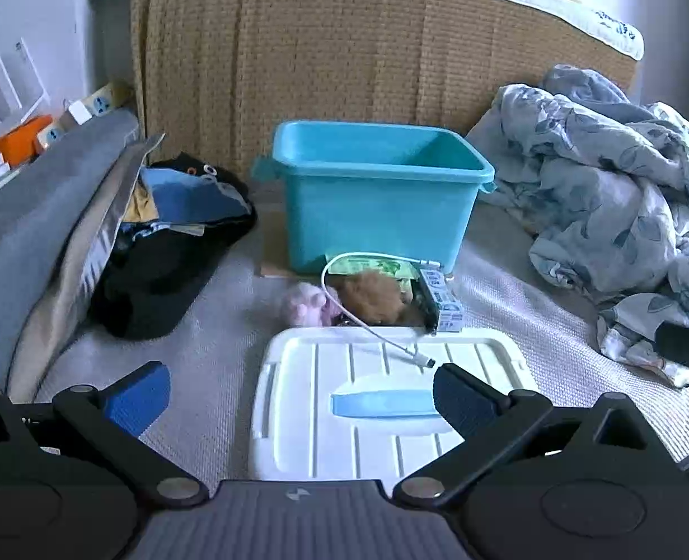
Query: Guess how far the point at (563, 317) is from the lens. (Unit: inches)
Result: Approx. 18.8 inches
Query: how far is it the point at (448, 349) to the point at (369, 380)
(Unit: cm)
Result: Approx. 9.2 centimetres
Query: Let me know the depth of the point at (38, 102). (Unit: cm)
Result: Approx. 54.5 centimetres
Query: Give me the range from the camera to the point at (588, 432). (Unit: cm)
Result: Approx. 7.2 centimetres
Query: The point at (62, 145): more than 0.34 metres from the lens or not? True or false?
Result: True
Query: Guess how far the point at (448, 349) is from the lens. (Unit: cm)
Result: Approx. 40.6 centimetres
